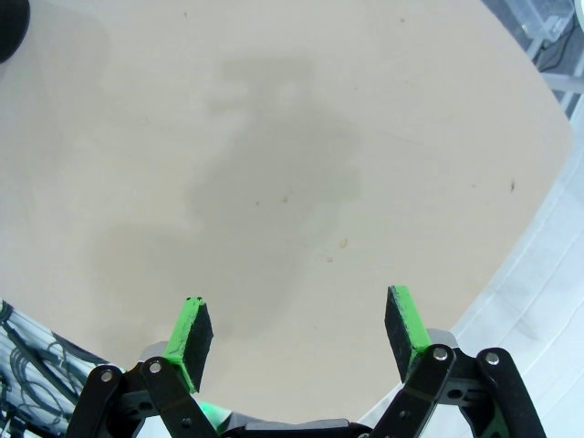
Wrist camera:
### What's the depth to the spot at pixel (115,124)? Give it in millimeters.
259

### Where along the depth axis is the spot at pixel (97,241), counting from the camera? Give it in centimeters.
29.5

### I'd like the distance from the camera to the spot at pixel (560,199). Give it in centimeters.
121.1

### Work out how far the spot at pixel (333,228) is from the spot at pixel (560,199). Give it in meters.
1.528

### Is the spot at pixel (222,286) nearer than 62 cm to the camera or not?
yes

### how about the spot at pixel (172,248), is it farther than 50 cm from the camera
no

